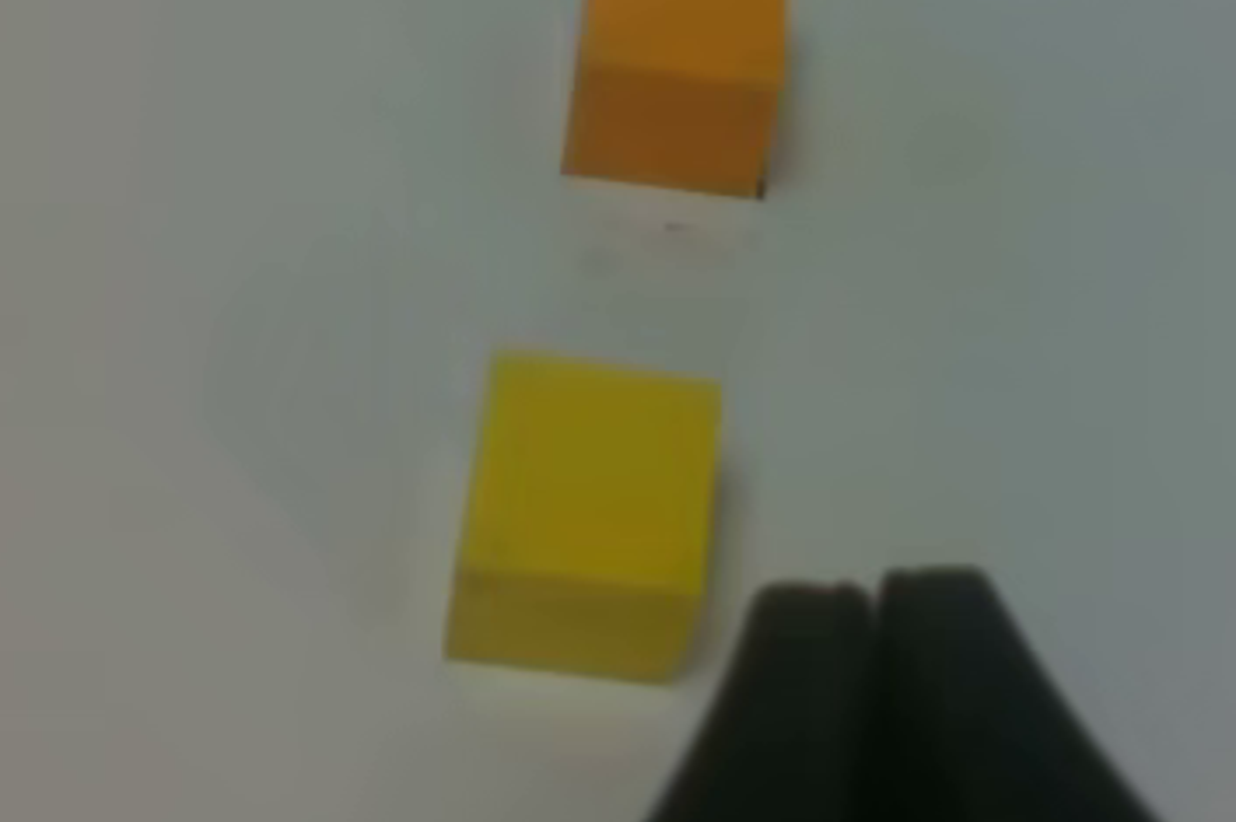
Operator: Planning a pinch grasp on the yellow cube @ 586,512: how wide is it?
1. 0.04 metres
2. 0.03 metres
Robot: 1
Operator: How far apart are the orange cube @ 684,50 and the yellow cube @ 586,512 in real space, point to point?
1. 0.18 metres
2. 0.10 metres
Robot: 2
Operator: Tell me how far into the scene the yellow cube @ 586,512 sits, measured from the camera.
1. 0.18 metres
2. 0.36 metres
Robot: 2
